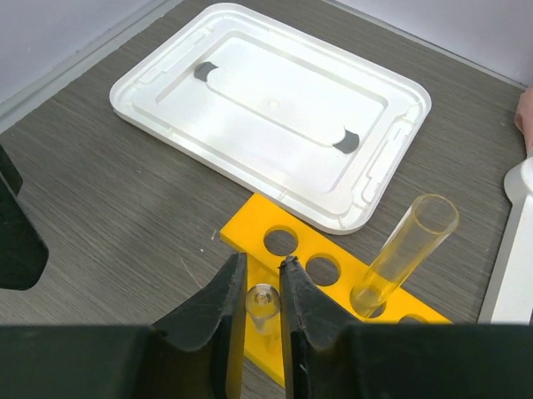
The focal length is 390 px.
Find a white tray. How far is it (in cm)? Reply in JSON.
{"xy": [249, 93], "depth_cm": 42.3}
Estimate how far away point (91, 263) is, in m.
0.322
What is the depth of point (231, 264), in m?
0.129
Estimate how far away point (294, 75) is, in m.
0.441
